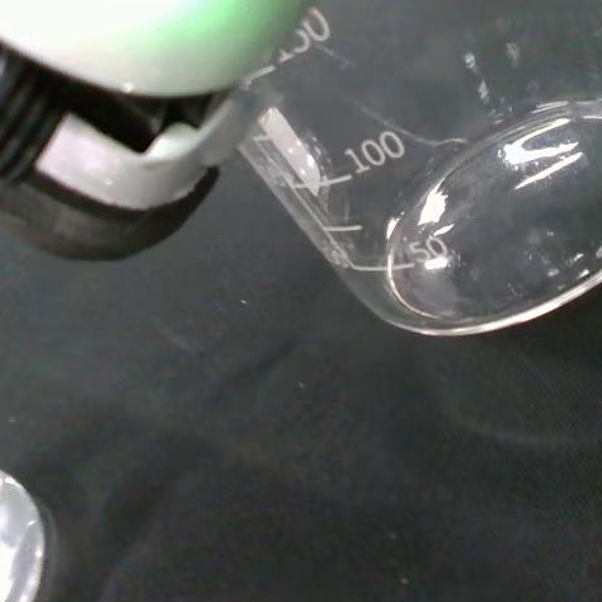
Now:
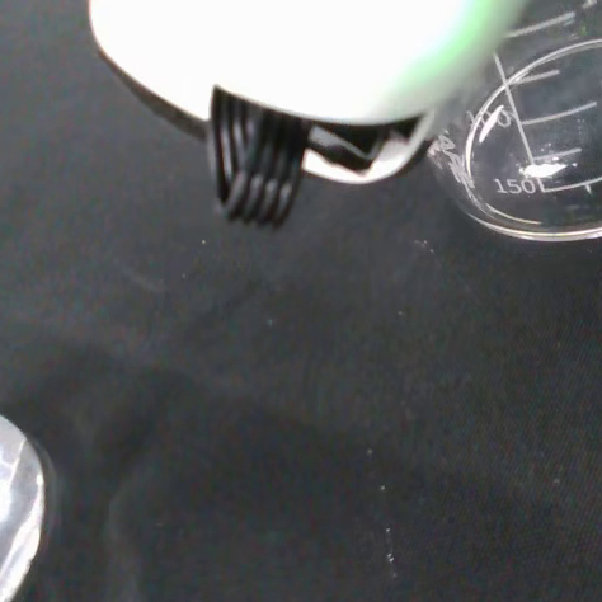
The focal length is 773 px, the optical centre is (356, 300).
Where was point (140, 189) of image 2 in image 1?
[189, 252]
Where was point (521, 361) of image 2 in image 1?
[580, 434]
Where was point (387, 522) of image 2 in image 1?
out of view
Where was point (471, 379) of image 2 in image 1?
[519, 453]
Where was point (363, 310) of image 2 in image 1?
[402, 373]
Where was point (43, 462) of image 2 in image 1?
[47, 531]
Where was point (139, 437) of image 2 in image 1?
[147, 507]
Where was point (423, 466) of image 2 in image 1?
[455, 556]
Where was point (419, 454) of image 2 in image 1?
[452, 540]
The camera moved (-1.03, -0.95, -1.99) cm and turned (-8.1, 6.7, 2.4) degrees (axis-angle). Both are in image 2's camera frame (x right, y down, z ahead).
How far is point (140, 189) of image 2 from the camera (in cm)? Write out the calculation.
Same point in image 1: (189, 252)
Lens distortion: small
Corrected for the turn = (189, 252) rotated by (8.1, -6.7, -2.4) degrees = (83, 146)
Shift in x = 83 - 140 = -57 px
Pixels from centre = 83 - 356 = -273 px
Depth = (focal length * move right - pixels from centre * move ahead) / shift = (773 * (-1.03) - (-273) * (-1.99)) / (-57) = (-796.19 - 543.27) / (-57) = -1339.46 / (-57) = 23.5 cm
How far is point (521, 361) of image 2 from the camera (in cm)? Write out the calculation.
Same point in image 1: (580, 434)
Lens distortion: small
Corrected for the turn = (580, 434) rotated by (8.1, -6.7, -2.4) degrees = (485, 314)
Shift in y = 314 - 361 = -47 px
Pixels from centre = 314 - 300 = 14 px
Depth = (focal length * move down - pixels from centre * move ahead) / shift = (773 * (-0.95) - 14 * (-1.99)) / (-47) = (-734.35 - (-27.86)) / (-47) = -706.49 / (-47) = 15.0 cm
